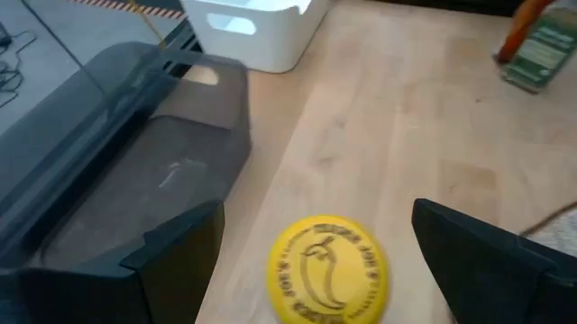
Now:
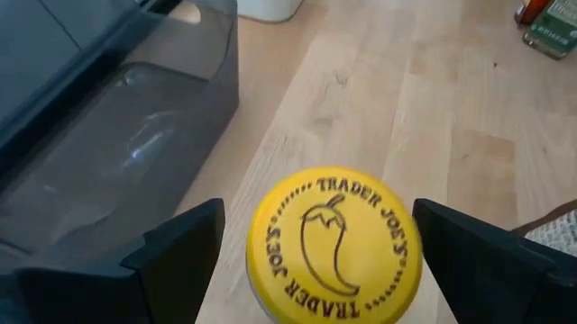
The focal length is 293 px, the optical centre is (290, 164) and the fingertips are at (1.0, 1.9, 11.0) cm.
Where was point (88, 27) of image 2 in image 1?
[124, 92]
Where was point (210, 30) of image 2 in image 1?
[227, 91]
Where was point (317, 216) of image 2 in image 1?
[314, 253]
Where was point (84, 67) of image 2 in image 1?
[122, 123]
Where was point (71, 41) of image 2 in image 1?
[111, 105]
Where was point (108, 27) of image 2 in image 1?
[138, 89]
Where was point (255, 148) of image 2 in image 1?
[266, 188]
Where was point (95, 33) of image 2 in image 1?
[129, 96]
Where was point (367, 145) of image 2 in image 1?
[364, 180]
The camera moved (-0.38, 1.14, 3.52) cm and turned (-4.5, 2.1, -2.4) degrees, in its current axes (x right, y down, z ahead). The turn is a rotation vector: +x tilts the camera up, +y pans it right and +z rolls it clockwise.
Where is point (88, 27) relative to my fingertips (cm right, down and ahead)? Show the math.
Same point in image 1: (124, 92)
Lens distortion: small
Corrected for the turn = (124, 92) rotated by (4.5, -2.1, 2.4) degrees = (109, 58)
Disparity in y = 58 - 27 = 31 px
Pixels from centre = 58 - 164 = -106 px
Depth = (focal length × move down - pixels from centre × move ahead) / disparity = (293 × 1.14 - (-106) × 3.52) / 31 = (334.02 - (-373.12)) / 31 = 707.14 / 31 = 22.8 cm
Right of the camera ≈ -16.0 cm
Down from the camera ≈ -10.9 cm
Offset = (right, down, depth) - fingertips = (-16.0, -10.9, 22.8) - (1.0, 1.9, 11.0) = (-17.0, -12.8, 11.8) cm
Is that point where the fingertips would close? no
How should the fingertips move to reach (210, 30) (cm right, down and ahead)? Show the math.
Same point in image 1: (227, 91)
Lens distortion: small
Corrected for the turn = (227, 91) rotated by (4.5, -2.1, 2.4) degrees = (218, 62)
Disparity in y = 62 - 30 = 32 px
Pixels from centre = 62 - 164 = -102 px
Depth = (focal length × move down - pixels from centre × move ahead) / disparity = (293 × 1.14 - (-102) × 3.52) / 32 = (334.02 - (-359.04)) / 32 = 693.06 / 32 = 21.7 cm
Right of the camera ≈ -6.0 cm
Down from the camera ≈ -10.1 cm
Offset = (right, down, depth) - fingertips = (-6.0, -10.1, 21.7) - (1.0, 1.9, 11.0) = (-7.0, -12.0, 10.7) cm
Is that point where the fingertips would close? no
